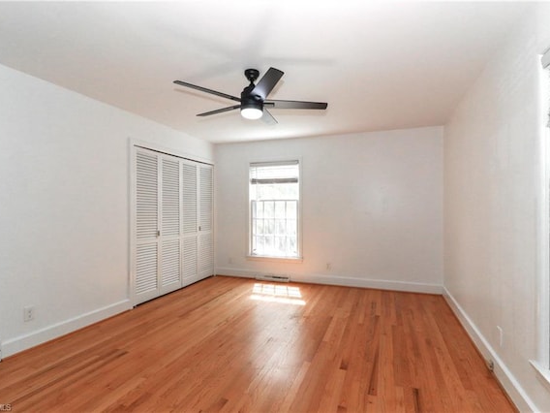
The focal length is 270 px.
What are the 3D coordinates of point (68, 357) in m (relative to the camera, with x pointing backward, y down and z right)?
(-2.53, 1.38, -1.89)

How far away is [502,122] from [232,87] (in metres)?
2.45

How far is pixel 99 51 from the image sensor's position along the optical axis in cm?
231

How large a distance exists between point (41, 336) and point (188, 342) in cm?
146

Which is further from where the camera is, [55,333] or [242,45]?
[55,333]

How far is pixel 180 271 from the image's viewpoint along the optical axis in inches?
184

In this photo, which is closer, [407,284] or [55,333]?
[55,333]

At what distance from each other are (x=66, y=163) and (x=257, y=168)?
10.0 ft

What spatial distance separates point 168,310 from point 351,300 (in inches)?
102

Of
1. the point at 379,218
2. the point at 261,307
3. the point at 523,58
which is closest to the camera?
the point at 523,58

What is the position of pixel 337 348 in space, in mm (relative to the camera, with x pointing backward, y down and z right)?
(-2612, 1365, 603)

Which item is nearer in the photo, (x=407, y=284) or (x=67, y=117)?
(x=67, y=117)

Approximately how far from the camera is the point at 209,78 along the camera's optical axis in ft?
8.91

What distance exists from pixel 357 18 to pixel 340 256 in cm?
369

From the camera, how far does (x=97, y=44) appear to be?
2193 mm

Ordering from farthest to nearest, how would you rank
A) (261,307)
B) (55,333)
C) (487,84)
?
1. (261,307)
2. (55,333)
3. (487,84)

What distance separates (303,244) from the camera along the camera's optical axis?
501 centimetres

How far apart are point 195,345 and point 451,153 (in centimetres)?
399

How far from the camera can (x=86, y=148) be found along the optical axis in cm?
323

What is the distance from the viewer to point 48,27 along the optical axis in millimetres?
1996

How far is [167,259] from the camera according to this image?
14.4 ft

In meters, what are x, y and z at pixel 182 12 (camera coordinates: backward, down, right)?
(-1.82, -1.29, -0.61)

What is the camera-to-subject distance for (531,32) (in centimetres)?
169
